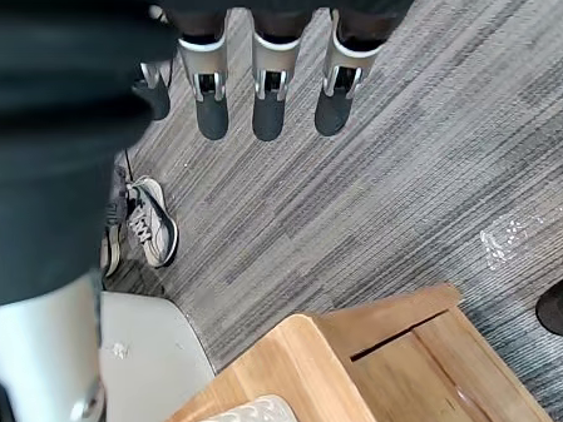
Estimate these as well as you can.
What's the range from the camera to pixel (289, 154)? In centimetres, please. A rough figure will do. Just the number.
81
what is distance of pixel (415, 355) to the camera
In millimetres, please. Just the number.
347
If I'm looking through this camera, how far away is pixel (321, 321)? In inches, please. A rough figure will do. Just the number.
10
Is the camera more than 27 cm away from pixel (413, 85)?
yes
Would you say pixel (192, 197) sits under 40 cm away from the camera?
no
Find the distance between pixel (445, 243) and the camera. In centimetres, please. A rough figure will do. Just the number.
64
